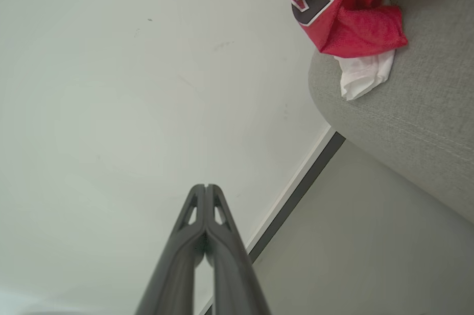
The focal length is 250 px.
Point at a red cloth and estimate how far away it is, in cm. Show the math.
Position in the image: (351, 27)
Endpoints: (294, 15), (401, 15)
Apparent span = 401 − 294 = 107 px
Physical span ≈ 9.2 cm
Depth = focal length × physical span ÷ apparent span = 250 × 9.2 ÷ 107 = 21.5 cm
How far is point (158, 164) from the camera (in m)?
0.698
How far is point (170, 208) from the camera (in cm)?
77.2
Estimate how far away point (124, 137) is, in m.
0.652
